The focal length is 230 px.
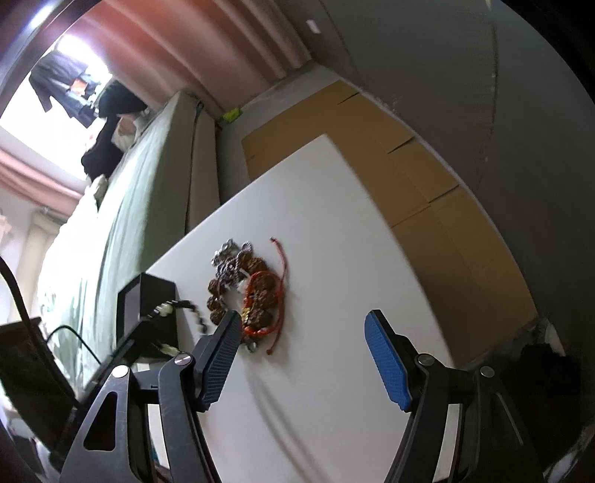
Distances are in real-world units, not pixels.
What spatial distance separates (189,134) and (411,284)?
111.9cm

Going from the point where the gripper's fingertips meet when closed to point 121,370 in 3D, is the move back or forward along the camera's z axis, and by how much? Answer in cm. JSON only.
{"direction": "back", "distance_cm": 6.8}

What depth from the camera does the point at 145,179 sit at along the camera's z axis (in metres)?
0.587

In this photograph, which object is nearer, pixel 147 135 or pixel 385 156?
pixel 385 156

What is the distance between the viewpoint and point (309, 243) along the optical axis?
208 millimetres

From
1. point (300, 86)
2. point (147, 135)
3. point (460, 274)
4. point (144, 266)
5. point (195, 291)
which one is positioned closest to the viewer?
point (195, 291)

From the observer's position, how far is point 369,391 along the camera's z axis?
0.467 feet

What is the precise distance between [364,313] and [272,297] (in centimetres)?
8.0

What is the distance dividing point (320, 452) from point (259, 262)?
18.4cm

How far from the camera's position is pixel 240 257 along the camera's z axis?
22.1 cm

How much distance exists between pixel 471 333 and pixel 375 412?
47.6 centimetres

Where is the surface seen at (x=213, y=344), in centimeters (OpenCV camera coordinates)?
(-3.7, 3.8, 8.7)

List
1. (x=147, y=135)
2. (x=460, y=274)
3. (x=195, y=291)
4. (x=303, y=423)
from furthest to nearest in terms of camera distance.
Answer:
(x=147, y=135) → (x=460, y=274) → (x=195, y=291) → (x=303, y=423)

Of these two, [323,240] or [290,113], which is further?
[290,113]

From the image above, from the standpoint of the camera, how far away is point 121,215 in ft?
2.014

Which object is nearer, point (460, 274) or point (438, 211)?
point (460, 274)

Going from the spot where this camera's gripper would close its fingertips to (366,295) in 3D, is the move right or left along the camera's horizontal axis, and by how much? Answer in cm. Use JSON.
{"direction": "right", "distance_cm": 4.9}

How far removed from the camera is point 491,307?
41.8 cm

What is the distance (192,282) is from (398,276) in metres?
0.248

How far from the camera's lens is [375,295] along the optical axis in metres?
0.164

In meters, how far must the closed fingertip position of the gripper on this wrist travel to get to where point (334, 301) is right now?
0.057

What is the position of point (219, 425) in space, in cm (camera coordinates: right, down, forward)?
(-8.9, 18.5, 18.8)

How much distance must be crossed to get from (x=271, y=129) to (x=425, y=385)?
125.1 centimetres

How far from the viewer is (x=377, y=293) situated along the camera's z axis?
164mm

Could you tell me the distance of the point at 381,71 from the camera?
1.861 feet

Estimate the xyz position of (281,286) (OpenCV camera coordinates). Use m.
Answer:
(-0.017, 0.028, 0.206)

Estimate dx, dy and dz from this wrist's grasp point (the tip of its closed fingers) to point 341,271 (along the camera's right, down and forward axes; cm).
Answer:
(3.2, -2.4, 5.5)
